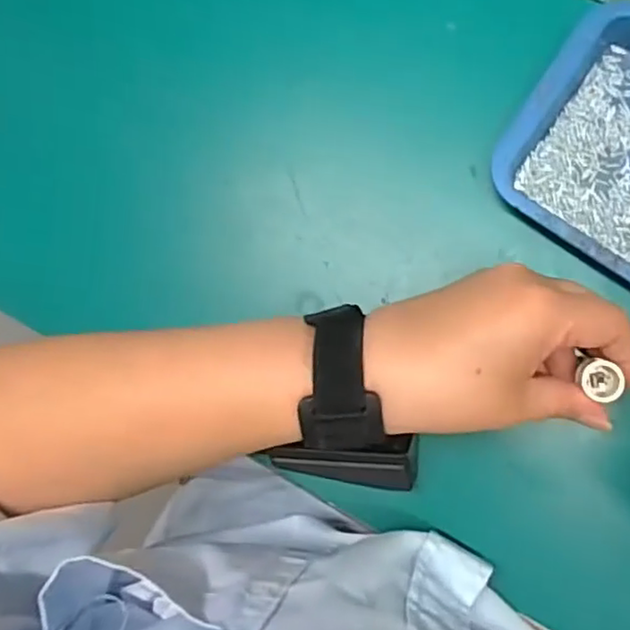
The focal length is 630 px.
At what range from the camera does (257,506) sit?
42.7cm

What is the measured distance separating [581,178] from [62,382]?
0.269m

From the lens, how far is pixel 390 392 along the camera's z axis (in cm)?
26.4

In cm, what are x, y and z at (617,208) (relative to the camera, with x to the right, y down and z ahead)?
(15.6, -5.5, 30.6)

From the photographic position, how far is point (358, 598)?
0.250m

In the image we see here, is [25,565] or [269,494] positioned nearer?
[25,565]

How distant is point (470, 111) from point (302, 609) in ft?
0.833

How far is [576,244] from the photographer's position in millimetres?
295

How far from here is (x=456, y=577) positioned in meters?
0.294

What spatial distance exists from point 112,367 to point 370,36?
0.221 m

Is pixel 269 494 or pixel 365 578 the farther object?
pixel 269 494

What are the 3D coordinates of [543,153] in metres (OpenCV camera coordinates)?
(0.119, -0.085, 0.314)

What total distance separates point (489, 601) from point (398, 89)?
27.3cm

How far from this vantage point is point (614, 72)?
1.014 feet

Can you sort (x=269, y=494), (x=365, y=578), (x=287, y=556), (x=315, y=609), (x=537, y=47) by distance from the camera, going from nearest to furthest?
(x=315, y=609) < (x=365, y=578) < (x=287, y=556) < (x=537, y=47) < (x=269, y=494)

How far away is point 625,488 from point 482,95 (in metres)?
0.234

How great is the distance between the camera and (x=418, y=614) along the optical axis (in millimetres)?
255

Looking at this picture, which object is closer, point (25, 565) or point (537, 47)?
point (25, 565)

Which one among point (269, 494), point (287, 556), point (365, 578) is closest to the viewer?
point (365, 578)

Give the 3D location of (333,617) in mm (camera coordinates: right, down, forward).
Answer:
(8, 108, 233)

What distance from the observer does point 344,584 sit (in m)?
0.253

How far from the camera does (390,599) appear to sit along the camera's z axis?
0.844ft

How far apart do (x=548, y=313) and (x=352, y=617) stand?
0.139m
